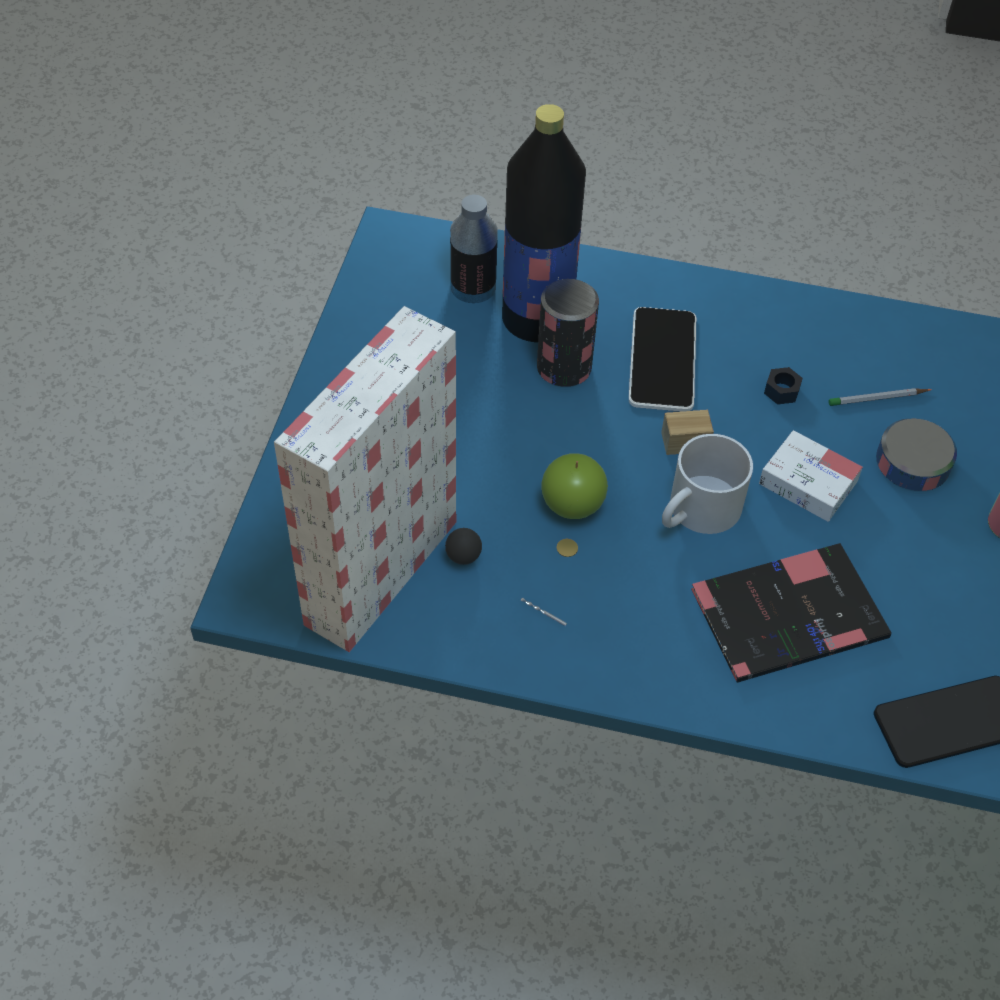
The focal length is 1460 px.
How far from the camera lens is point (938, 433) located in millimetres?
1664

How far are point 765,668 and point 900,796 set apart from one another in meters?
0.897

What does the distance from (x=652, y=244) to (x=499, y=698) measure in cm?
169.5

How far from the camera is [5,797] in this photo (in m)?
2.244

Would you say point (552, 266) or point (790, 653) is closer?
point (790, 653)

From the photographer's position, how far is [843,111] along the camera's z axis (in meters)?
3.266

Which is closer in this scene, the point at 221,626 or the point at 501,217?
the point at 221,626

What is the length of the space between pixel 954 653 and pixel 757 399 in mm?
386

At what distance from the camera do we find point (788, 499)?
1.645m

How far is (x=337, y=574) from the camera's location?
4.598 ft

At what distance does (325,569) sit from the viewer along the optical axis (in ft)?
4.622

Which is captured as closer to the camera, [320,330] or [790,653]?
[790,653]

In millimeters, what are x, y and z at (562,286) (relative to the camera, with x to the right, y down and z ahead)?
(71, -244, 1668)

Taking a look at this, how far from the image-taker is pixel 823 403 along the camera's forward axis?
5.687 ft

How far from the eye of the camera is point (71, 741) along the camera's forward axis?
2.302 metres

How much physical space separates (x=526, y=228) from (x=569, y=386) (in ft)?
0.663

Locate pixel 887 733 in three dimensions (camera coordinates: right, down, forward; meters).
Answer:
(0.389, 0.234, 1.465)
